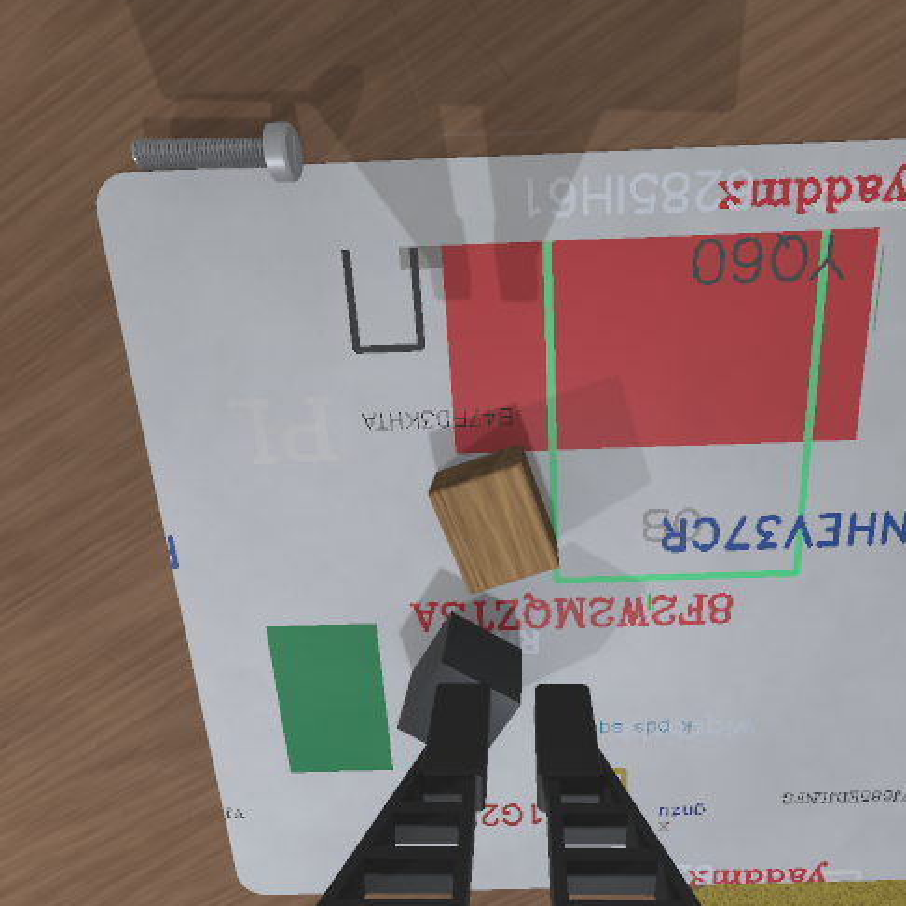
* **TCP correction for the bolt:** Left by 3 inches / up by 4 inches.
* **fingers closest to the spot at pixel <248, 560> or the block at <463, 662>:** The block at <463, 662>.
* **sideways move to the spot at pixel <722, 522>:** Right by 3 inches.
